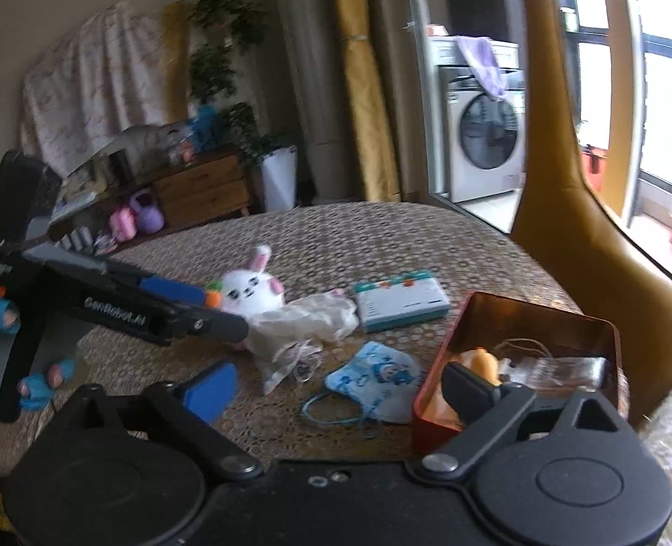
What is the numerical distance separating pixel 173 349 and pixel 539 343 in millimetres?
483

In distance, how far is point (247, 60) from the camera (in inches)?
64.69

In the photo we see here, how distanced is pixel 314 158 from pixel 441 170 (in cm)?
72.9

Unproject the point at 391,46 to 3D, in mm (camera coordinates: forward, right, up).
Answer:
(1394, 267, 1110)

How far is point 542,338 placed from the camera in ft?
1.080

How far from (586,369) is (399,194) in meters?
1.711

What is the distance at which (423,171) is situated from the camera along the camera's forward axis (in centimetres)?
172.5

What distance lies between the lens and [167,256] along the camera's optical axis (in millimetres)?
735

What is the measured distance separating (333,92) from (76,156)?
161.0 centimetres

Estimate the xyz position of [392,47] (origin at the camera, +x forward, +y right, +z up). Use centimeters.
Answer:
(139.7, 27.1, 110.6)

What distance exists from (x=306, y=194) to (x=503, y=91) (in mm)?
1387

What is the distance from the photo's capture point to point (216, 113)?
5.950 ft

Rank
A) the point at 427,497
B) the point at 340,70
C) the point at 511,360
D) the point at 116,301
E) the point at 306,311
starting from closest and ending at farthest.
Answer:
1. the point at 427,497
2. the point at 116,301
3. the point at 511,360
4. the point at 306,311
5. the point at 340,70

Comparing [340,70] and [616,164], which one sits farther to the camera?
[340,70]

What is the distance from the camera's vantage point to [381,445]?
29.4 cm

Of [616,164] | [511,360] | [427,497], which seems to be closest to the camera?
[427,497]

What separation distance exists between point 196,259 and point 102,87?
1720 mm

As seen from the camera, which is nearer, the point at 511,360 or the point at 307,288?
the point at 511,360

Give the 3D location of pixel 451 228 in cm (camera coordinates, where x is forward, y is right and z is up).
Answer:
(63.4, 22.3, 8.8)

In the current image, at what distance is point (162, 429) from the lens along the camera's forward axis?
0.070 m

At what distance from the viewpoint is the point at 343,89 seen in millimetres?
1644

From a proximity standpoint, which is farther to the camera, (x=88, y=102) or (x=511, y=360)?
(x=88, y=102)

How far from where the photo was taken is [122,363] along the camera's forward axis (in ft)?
1.455
